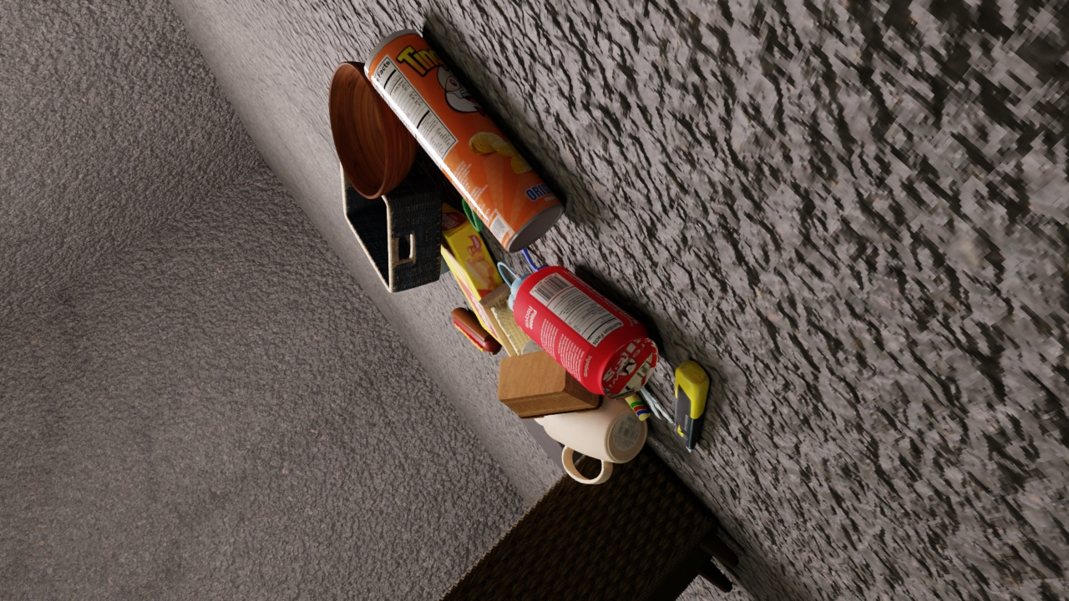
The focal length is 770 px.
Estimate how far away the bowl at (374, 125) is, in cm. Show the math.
Endpoints: (333, 73), (405, 177)
Actual size ≈ 14.0 cm
Apparent size = √((405 − 333)² + (177 − 73)²) = 126 px
Distance from the camera = focal length × actual size / apparent size = 770 × 14.0 / 126 = 85.6 cm
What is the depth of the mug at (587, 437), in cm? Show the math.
Endpoints: (564, 470), (646, 422)
Actual size ≈ 10.7 cm
Apparent size = √((646 − 564)² + (470 − 422)²) = 95 px
Distance from the camera = focal length × actual size / apparent size = 770 × 10.7 / 95 = 86.7 cm
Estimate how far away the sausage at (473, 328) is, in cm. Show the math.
Endpoints: (453, 309), (497, 353)
Actual size ≈ 10.7 cm
Apparent size = √((497 − 453)² + (353 − 309)²) = 62 px
Distance from the camera = focal length × actual size / apparent size = 770 × 10.7 / 62 = 132.9 cm
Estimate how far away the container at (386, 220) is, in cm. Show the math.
Endpoints: (415, 163), (414, 288)
Actual size ≈ 16.0 cm
Apparent size = √((415 − 414)² + (288 − 163)²) = 125 px
Distance from the camera = focal length × actual size / apparent size = 770 × 16.0 / 125 = 98.6 cm
